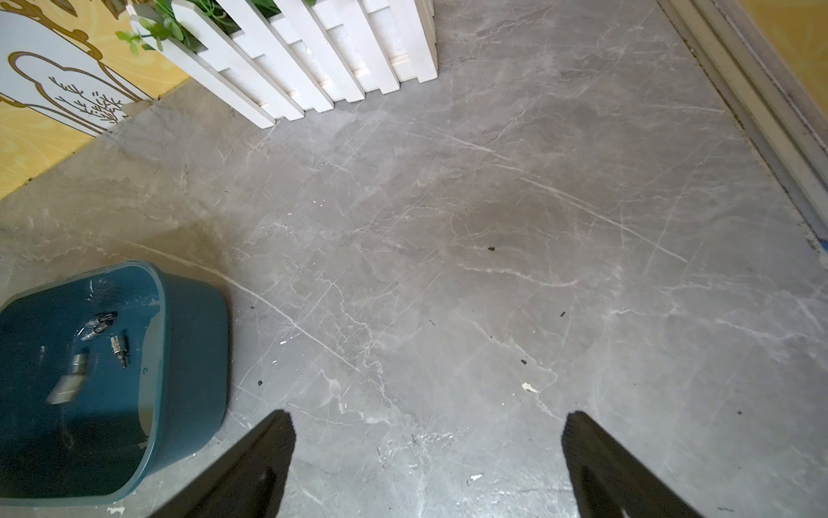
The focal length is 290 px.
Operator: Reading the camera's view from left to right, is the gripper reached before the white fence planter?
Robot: no
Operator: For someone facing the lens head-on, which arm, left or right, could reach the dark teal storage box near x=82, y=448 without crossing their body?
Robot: right
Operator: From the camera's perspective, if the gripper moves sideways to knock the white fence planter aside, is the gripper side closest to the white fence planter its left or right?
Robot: left
